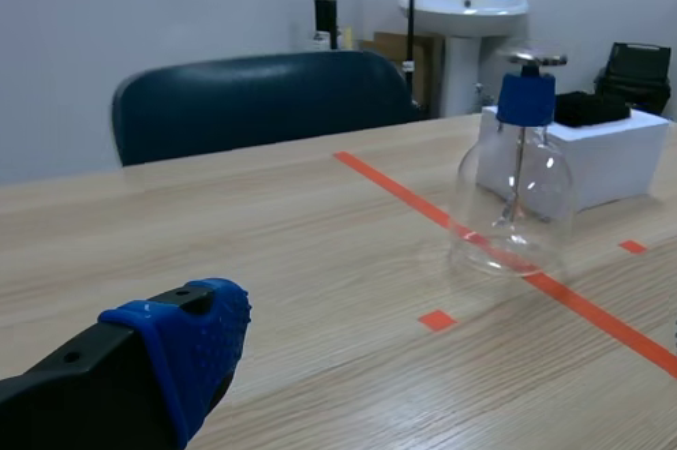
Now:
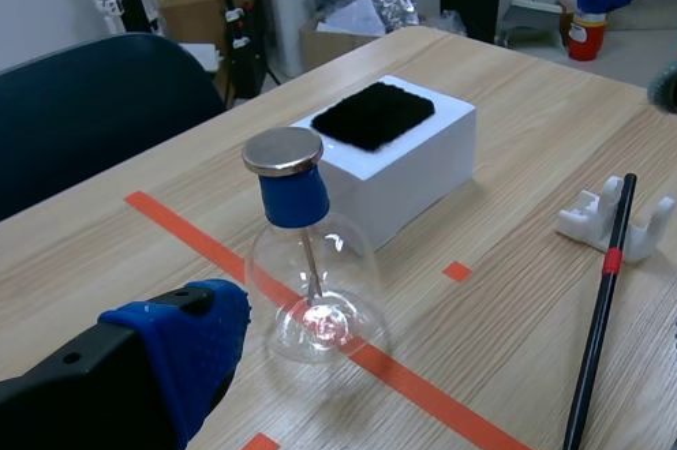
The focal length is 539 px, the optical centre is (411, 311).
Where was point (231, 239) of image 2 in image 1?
[421, 191]
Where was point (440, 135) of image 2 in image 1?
[634, 132]
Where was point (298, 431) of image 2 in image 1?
[475, 316]
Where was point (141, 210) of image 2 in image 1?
[344, 162]
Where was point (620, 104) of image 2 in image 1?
out of view
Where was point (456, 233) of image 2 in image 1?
[632, 224]
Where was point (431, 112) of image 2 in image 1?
[627, 116]
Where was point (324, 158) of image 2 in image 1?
hidden
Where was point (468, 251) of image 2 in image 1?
[644, 236]
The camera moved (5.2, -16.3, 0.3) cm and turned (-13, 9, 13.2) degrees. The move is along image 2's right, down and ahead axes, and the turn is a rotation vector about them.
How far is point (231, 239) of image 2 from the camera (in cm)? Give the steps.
Match in image 1: (421, 191)
Lens distortion: small
With the camera's turn undone = (421, 191) rotated by (13, -9, -13.2) degrees = (288, 63)
Disparity in y = 63 - 239 = -176 px
Pixels from centre = 63 - 311 = -248 px
Depth = (focal length × move down - pixels from centre × move ahead) / disparity = (539 × (-16.3) - (-248) × 0.3) / (-176) = (-8785.7 - (-74.4)) / (-176) = -8711.3 / (-176) = 49.5 cm
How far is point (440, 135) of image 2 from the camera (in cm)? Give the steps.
Match in image 1: (634, 132)
Lens distortion: small
With the camera's turn undone = (634, 132) rotated by (13, -9, -13.2) degrees = (497, -46)
Disparity in y = -46 - 135 = -181 px
Pixels from centre = -46 - 311 = -357 px
Depth = (focal length × move down - pixels from centre × move ahead) / disparity = (539 × (-16.3) - (-357) × 0.3) / (-181) = (-8785.7 - (-107.1)) / (-181) = -8678.6 / (-181) = 47.9 cm
